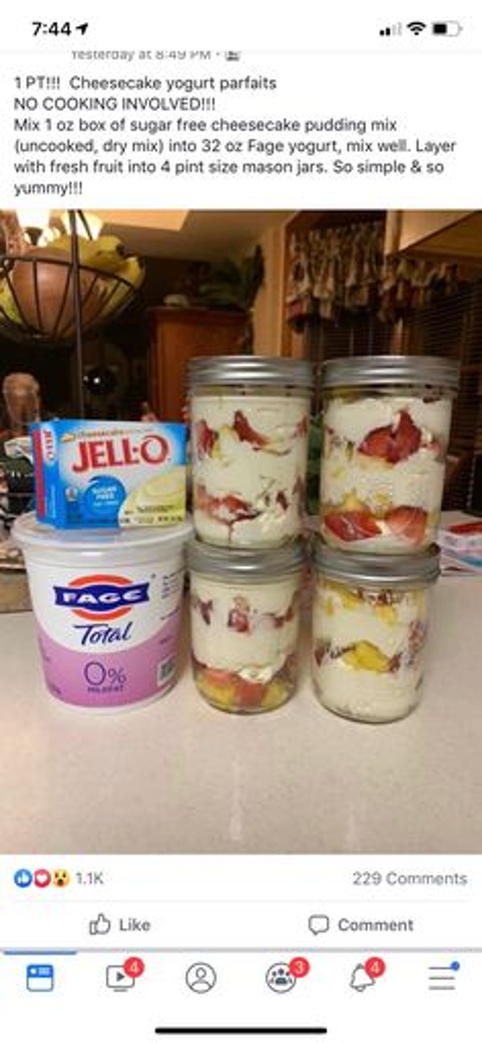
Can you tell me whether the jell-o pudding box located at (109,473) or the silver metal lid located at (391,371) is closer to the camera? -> Should be the silver metal lid.
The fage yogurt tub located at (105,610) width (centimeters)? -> I'd estimate 12.3 cm.
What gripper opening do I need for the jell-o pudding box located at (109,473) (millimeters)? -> About 74 mm.
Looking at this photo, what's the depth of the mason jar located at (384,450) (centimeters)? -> Depth: 40.4 cm.
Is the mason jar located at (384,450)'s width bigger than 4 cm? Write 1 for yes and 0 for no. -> 1
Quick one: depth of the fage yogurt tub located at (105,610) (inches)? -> I'd estimate 17.1 in.
